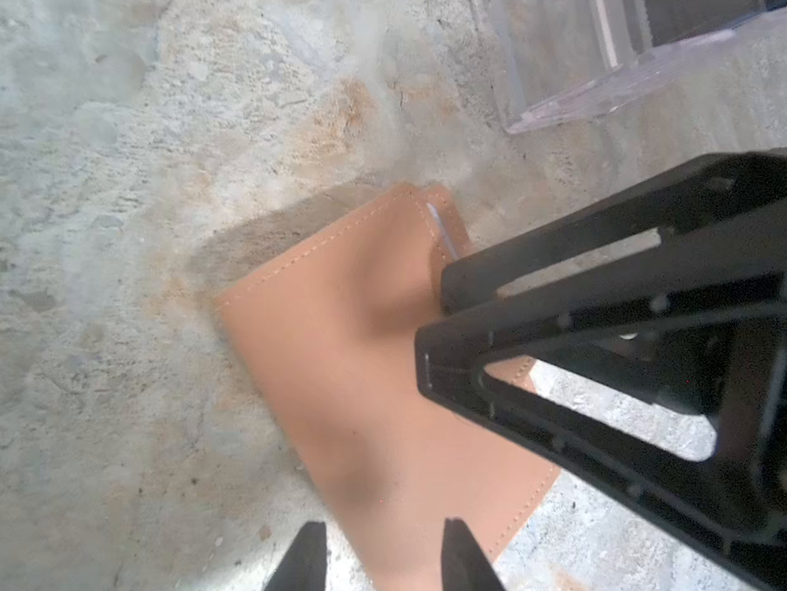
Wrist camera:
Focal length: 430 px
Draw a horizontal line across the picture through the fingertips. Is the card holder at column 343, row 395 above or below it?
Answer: In the picture, the card holder at column 343, row 395 is above the fingertips.
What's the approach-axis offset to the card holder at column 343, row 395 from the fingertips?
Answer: Estimated 0.036m.
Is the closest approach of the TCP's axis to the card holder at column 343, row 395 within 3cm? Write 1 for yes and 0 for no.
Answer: 1
